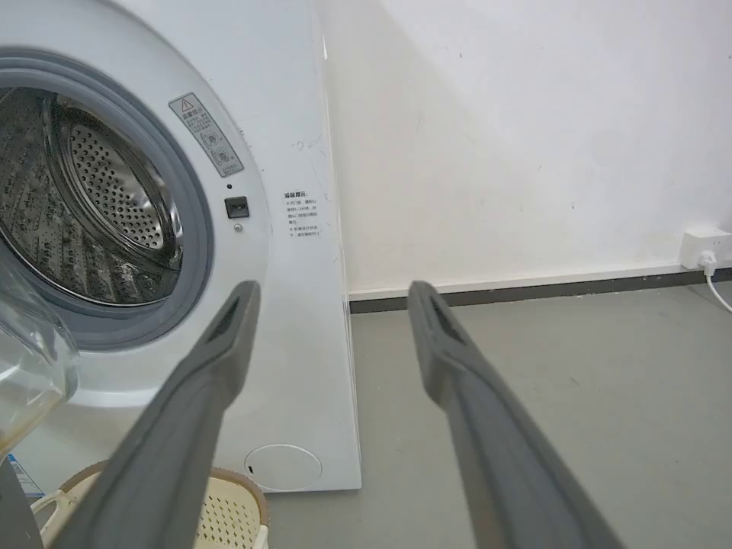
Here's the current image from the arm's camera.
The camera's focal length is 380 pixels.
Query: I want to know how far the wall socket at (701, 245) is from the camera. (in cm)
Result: 95.9cm.
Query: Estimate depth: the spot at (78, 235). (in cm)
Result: 64.9cm.
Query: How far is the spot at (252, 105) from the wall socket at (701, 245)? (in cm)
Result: 112.1cm.
